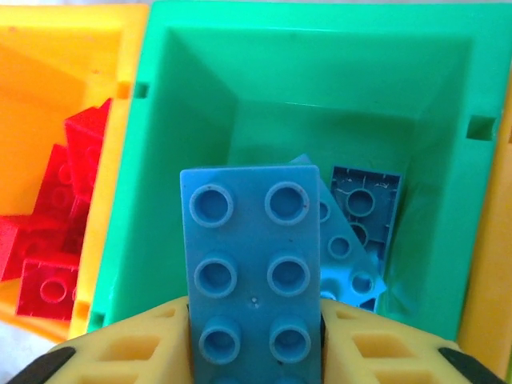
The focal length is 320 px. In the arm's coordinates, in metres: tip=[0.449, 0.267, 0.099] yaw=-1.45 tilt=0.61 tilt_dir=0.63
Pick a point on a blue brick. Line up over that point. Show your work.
Blue brick: at (251, 219)
Going straight down, the gripper lands at: (258, 314)
Error right in the image ≈ 0.005 m (as if seen from straight overhead; perspective puts the point's pixel left of the landing spot)
Error up in the image ≈ 0.028 m
Image right, in the arm's axes = (cos(yaw), sin(yaw)) = (cos(-1.45), sin(-1.45)) = (0.121, -0.993)
Image up, in the arm's axes = (-sin(yaw), cos(yaw)) = (0.993, 0.121)
Move = error right × image right + error up × image up = 0.005 × (0.121, -0.993) + 0.028 × (0.993, 0.121) = (0.028, -0.002) m
New position = tip + move = (0.449, 0.267) + (0.028, -0.002) = (0.477, 0.265) m
Length of the move = √(0.028² + (-0.002)²) = 0.028 m
Lined up before the move (within 0.02 m)? 0.028 ≥ 0.02, so no
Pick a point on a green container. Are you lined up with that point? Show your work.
Green container: at (394, 88)
Going straight down, the gripper lands at: (258, 314)
Error right in the image ≈ 0.044 m
Error up in the image ≈ 0.080 m
Image right, in the arm's axes = (cos(yaw), sin(yaw)) = (cos(-1.45), sin(-1.45)) = (0.121, -0.993)
Image up, in the arm's axes = (-sin(yaw), cos(yaw)) = (0.993, 0.121)
Move = error right × image right + error up × image up = 0.044 × (0.121, -0.993) + 0.080 × (0.993, 0.121) = (0.085, -0.034) m
New position = tip + move = (0.449, 0.267) + (0.085, -0.034) = (0.534, 0.233) m
Length of the move = √(0.085² + (-0.034)²) = 0.092 m
Lined up (within 0.02 m)? 0.092 ≥ 0.02, so no
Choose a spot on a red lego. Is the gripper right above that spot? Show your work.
Red lego: at (50, 274)
Going straight down, the gripper lands at: (258, 314)
Error right in the image ≈ -0.129 m
Error up in the image ≈ 0.000 m
Image right, in the arm's axes = (cos(yaw), sin(yaw)) = (cos(-1.45), sin(-1.45)) = (0.121, -0.993)
Image up, in the arm's axes = (-sin(yaw), cos(yaw)) = (0.993, 0.121)
Move = error right × image right + error up × image up = -0.129 × (0.121, -0.993) + 0.000 × (0.993, 0.121) = (-0.016, 0.128) m
New position = tip + move = (0.449, 0.267) + (-0.016, 0.128) = (0.433, 0.395) m
Length of the move = √((-0.016)² + 0.128²) = 0.129 m
Lined up (within 0.02 m)? 0.129 ≥ 0.02, so no
